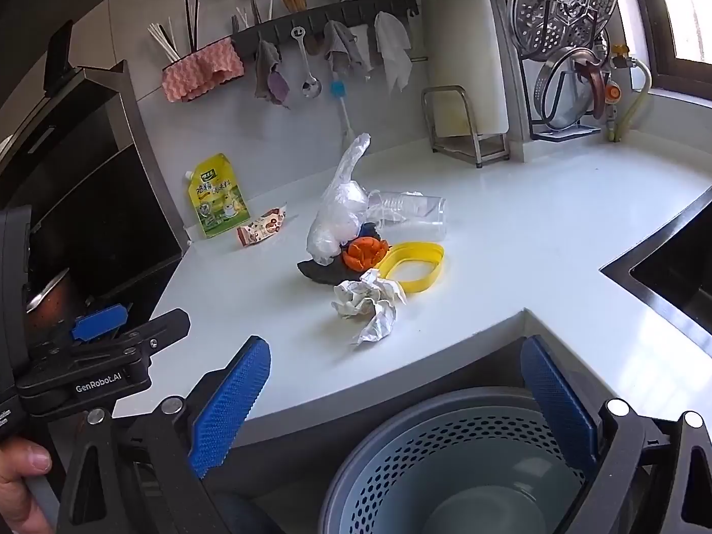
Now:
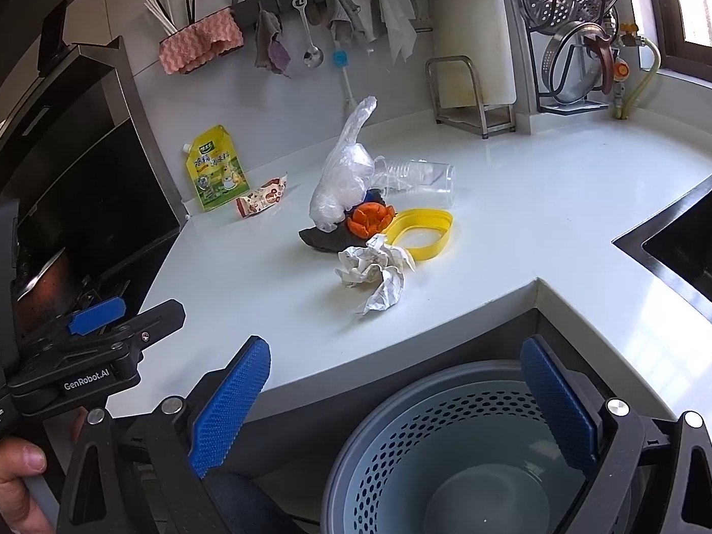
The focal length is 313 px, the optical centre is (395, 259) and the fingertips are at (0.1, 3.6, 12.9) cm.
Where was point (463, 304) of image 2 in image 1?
[452, 334]
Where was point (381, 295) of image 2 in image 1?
[374, 327]
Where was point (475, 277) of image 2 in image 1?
[465, 308]
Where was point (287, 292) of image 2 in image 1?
[285, 320]
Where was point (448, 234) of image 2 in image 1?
[440, 266]
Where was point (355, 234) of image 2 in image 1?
[350, 267]
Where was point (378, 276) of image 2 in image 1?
[372, 309]
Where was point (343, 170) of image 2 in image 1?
[338, 207]
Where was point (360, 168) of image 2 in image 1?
[354, 204]
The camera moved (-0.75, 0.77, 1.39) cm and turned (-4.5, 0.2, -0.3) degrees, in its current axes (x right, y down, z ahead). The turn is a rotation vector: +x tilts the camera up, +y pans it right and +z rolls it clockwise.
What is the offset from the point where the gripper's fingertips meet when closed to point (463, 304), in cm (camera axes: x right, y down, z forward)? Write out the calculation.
Same point in image 1: (452, 334)
Lens distortion: small
Corrected for the turn = (452, 334) rotated by (4.5, -0.2, 0.3) degrees = (450, 309)
Shift in x = 450 - 463 = -13 px
Pixels from centre = 450 - 395 = 55 px
Depth = (focal length * move right - pixels from centre * move ahead) / shift = (313 * (-0.75) - 55 * 1.39) / (-13) = (-234.75 - 76.45) / (-13) = -311.2 / (-13) = 23.9 cm
Right of the camera = (x - centre x) * depth / focal length = (463 - 395) * 23.9 / 313 = 5.2 cm
Down from the camera = (y - centre y) * depth / focal length = (304 - 259) * 23.9 / 313 = 3.4 cm
Offset = (right, down, depth) - fingertips = (5.2, 3.4, 23.9) - (0.1, 3.6, 12.9) = (5.1, -0.2, 11.0) cm
Between the fingers? no
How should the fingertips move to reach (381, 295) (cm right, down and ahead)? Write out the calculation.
Same point in image 1: (374, 327)
Lens distortion: small
Corrected for the turn = (374, 327) rotated by (4.5, -0.2, 0.3) degrees = (373, 302)
Shift in x = 373 - 381 = -8 px, too small to triangulate
Estimated depth: about 25.0 cm
Right of the camera = (x - centre x) * depth / focal length = (381 - 395) * 25.0 / 313 = -1.1 cm
Down from the camera = (y - centre y) * depth / focal length = (295 - 259) * 25.0 / 313 = 2.9 cm
Offset = (right, down, depth) - fingertips = (-1.1, 2.9, 25.0) - (0.1, 3.6, 12.9) = (-1.2, -0.7, 12.1) cm
Between the fingers? no
